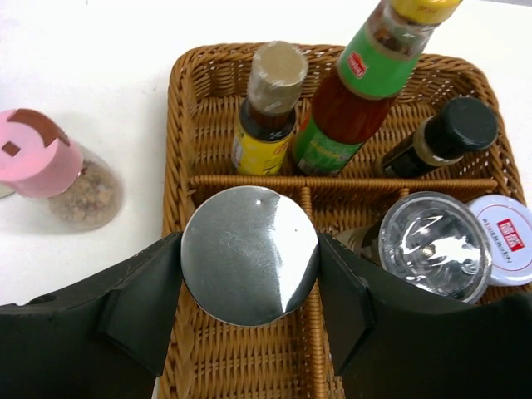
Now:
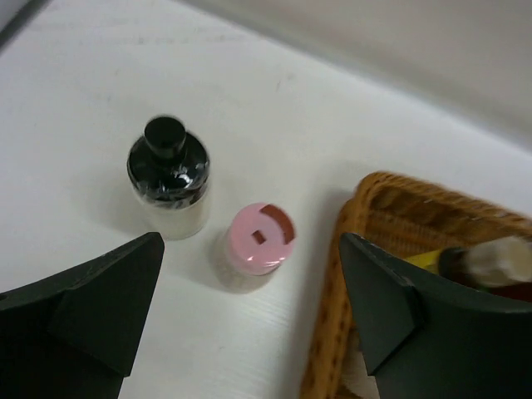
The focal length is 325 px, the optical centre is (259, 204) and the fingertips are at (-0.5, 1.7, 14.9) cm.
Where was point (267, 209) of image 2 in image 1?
[18, 115]
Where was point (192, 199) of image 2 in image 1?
out of view
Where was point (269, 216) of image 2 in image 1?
[22, 122]
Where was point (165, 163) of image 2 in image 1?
out of view
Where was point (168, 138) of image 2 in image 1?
out of view
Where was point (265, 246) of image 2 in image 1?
[21, 156]
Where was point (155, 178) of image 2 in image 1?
out of view
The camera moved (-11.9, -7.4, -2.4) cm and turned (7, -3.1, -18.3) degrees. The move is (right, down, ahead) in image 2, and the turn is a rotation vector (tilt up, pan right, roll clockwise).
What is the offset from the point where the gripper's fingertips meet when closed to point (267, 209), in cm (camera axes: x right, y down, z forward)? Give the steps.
Match in image 1: (18, 115)
Lens distortion: small
With the camera's turn undone = (18, 115) rotated by (-7, 3.1, 18.3) degrees = (83, 95)
Disparity in x = 83 - 267 = -184 px
Pixels from centre = 83 - 259 = -176 px
Depth = (focal length × move right - pixels from centre × move ahead) / disparity = (325 × (-11.9) - (-176) × (-2.4)) / (-184) = (-3867.5 - 422.4) / (-184) = -4289.9 / (-184) = 23.3 cm
Right of the camera = (x - centre x) × depth / focal length = (267 - 259) × 23.3 / 325 = 0.6 cm
Down from the camera = (y - centre y) × depth / focal length = (209 - 204) × 23.3 / 325 = 0.4 cm
Offset = (right, down, depth) - fingertips = (0.6, 0.4, 23.3) - (-0.5, 1.7, 14.9) = (1.1, -1.3, 8.4) cm
Between the fingers? no
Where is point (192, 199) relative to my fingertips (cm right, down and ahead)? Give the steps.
Match in image 1: out of view, so can't triangulate
Depth ≈ 23.4 cm
Right of the camera = (x - centre x) × depth / focal length = (192 - 259) × 23.4 / 325 = -4.8 cm
Down from the camera = (y - centre y) × depth / focal length = (199 - 204) × 23.4 / 325 = -0.4 cm
Offset = (right, down, depth) - fingertips = (-4.8, -0.4, 23.4) - (-0.5, 1.7, 14.9) = (-4.3, -2.1, 8.5) cm
Between the fingers? no
